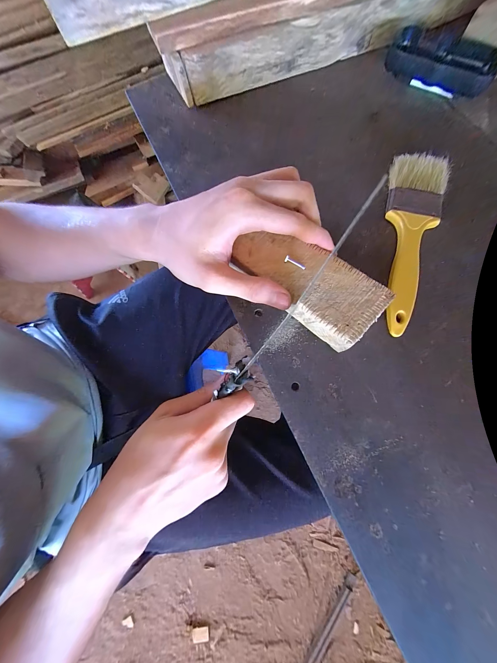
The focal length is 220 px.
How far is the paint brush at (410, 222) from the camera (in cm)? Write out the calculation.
Opposite edges: (427, 154), (390, 336)
Real size parallel to the image plane ≈ 16.4 cm
Apparent size = √((427 − 390)² + (336 − 154)²) = 186 px
Distance = focal length × real size ÷ apparent size = 220 × 16.4 ÷ 186 = 19.4 cm
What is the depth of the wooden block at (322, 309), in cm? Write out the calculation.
Opposite edges: (240, 236), (366, 332)
Real size parallel to the image plane ≈ 13.0 cm
Apparent size = √((366 − 240)² + (332 − 236)²) = 158 px
Distance = focal length × real size ÷ apparent size = 220 × 13.0 ÷ 158 = 18.1 cm
